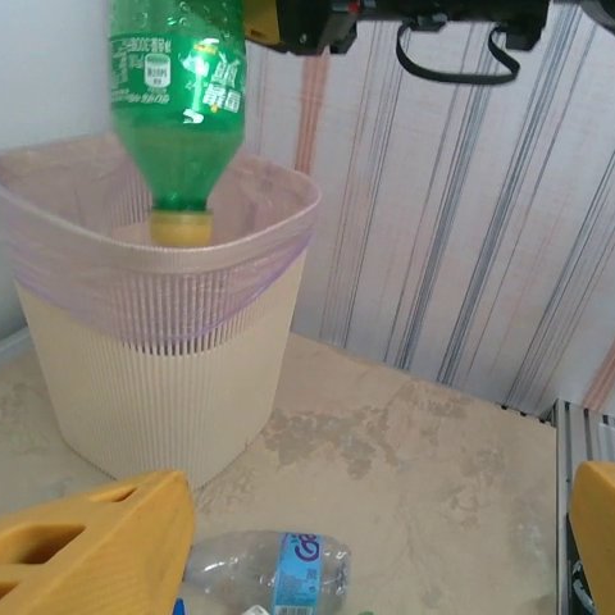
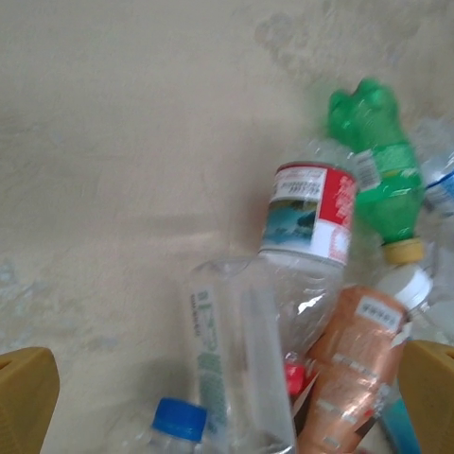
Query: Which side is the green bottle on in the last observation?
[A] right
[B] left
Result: A
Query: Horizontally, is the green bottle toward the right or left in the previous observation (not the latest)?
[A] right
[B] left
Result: B
